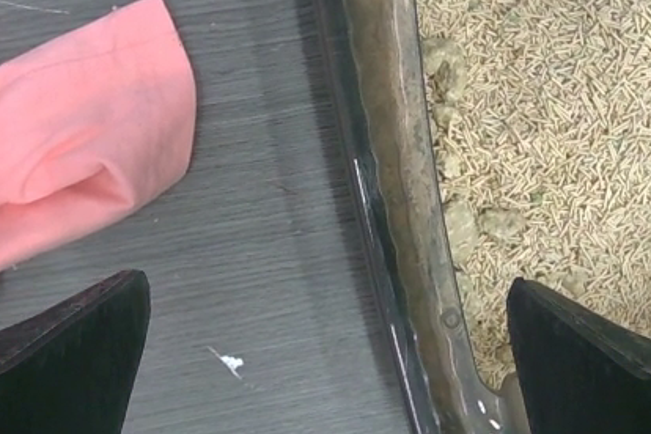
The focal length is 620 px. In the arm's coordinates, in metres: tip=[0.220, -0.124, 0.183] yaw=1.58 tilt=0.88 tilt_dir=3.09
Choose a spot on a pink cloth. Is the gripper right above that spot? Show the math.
Pink cloth: pixel (36, 154)
Spot straight below the gripper: (302, 248)
Gap right in the image ≈ -0.123 m
Gap up in the image ≈ 0.043 m
Image right, in the arm's axes = (cos(yaw), sin(yaw)) = (cos(1.58), sin(1.58)) = (-0.009, 1.000)
Image up, in the arm's axes = (-sin(yaw), cos(yaw)) = (-1.000, -0.009)
Move = gap right · image right + gap up · image up = -0.123 · (-0.009, 1.000) + 0.043 · (-1.000, -0.009) = (-0.042, -0.123) m
Target = tip + move = (0.220, -0.124) + (-0.042, -0.123) = (0.178, -0.247) m
Length of the move = √((-0.042)² + (-0.123)²) = 0.130 m
Lined up (within 0.02 m)? 0.130 ≥ 0.02, so no
